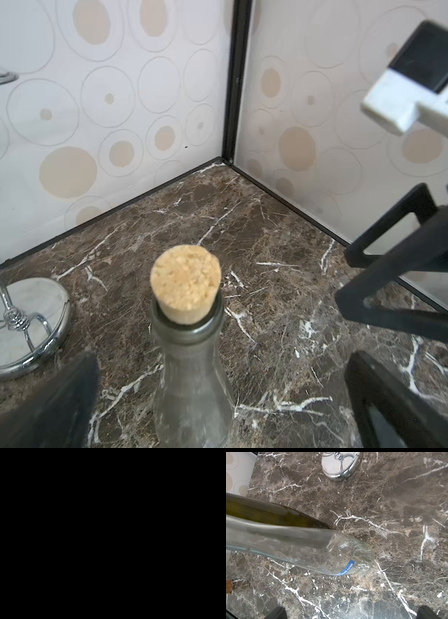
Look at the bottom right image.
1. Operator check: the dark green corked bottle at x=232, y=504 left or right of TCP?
Left.
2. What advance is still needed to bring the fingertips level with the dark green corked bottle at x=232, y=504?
Roughly 165 millimetres.
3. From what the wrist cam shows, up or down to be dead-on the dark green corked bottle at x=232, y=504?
Up.
